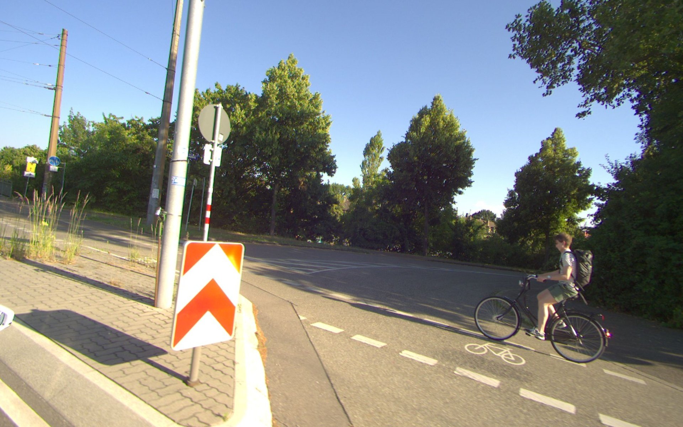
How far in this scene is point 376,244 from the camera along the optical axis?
26431 mm

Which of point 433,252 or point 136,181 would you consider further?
point 433,252

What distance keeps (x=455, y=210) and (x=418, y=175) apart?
8221mm

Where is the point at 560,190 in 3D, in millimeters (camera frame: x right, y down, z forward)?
(17556, -2544, 28314)

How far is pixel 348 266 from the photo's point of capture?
13974mm

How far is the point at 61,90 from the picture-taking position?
24.1 metres

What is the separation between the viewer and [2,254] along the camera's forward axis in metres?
6.30

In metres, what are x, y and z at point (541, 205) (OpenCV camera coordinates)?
(16.73, -1.40, 29.57)

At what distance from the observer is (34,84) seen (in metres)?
23.7

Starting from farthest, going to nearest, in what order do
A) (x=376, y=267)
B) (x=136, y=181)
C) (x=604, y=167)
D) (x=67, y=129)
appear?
(x=67, y=129) > (x=136, y=181) > (x=376, y=267) > (x=604, y=167)

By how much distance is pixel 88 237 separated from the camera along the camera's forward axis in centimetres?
1210

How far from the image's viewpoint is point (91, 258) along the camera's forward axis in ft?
24.0

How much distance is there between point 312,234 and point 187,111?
28949mm

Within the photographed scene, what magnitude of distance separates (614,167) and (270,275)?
11048mm

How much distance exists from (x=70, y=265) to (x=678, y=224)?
46.2ft

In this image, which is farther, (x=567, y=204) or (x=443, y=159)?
(x=567, y=204)

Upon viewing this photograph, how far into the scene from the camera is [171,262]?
439 centimetres

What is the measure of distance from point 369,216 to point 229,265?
731 inches

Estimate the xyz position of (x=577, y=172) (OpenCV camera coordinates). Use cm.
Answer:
(1972, -408, 2948)

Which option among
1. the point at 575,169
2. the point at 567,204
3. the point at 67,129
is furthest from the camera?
the point at 567,204

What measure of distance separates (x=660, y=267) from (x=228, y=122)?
11.4 metres

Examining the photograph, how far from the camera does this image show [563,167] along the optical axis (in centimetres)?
2949

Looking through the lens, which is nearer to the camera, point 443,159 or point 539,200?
point 443,159
